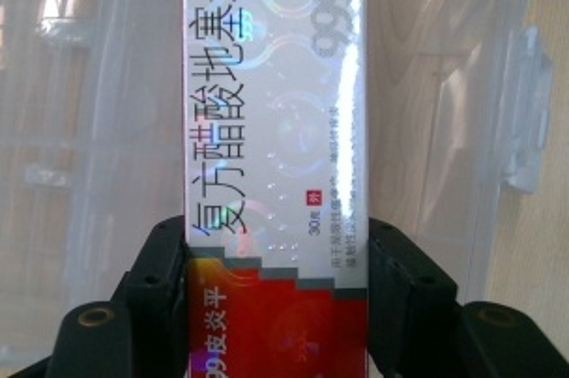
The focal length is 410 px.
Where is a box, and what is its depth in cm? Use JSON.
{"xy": [276, 180], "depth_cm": 9.1}
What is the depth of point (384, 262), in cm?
8.3
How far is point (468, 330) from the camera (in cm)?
6.5
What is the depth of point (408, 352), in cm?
7.5
